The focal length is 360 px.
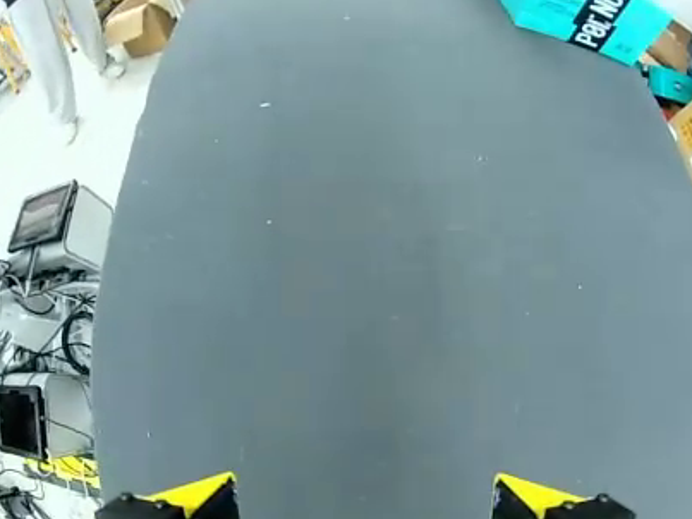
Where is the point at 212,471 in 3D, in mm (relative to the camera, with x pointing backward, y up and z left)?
(-218, -150, 102)

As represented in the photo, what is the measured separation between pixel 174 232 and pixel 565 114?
415 mm

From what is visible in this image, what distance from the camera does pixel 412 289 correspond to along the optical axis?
0.858ft

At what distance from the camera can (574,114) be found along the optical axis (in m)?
0.33

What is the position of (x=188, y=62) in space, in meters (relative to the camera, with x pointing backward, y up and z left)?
(-0.359, 0.248, 0.186)

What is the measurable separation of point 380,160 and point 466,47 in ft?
0.71

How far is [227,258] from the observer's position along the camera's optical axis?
0.893 ft

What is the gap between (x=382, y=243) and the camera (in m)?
0.27

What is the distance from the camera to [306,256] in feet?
0.89

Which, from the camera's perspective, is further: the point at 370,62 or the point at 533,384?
the point at 370,62

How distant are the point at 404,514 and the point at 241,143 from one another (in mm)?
334

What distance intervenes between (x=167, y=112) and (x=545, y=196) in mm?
380

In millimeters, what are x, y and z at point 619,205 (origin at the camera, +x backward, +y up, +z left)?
(-293, 74, -276)

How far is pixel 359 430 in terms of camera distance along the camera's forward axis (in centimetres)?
22.8

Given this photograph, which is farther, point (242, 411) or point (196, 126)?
point (196, 126)

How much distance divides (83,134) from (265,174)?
173.0 centimetres

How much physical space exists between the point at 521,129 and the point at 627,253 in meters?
0.16

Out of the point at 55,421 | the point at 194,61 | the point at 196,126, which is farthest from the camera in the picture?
the point at 55,421

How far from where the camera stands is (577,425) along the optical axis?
0.22 metres

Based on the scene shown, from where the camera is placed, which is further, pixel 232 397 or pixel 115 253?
pixel 115 253

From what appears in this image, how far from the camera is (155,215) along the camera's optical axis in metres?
0.29

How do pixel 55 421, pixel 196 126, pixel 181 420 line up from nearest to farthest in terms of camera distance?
pixel 181 420 → pixel 196 126 → pixel 55 421

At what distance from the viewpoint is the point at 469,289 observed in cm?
26.1
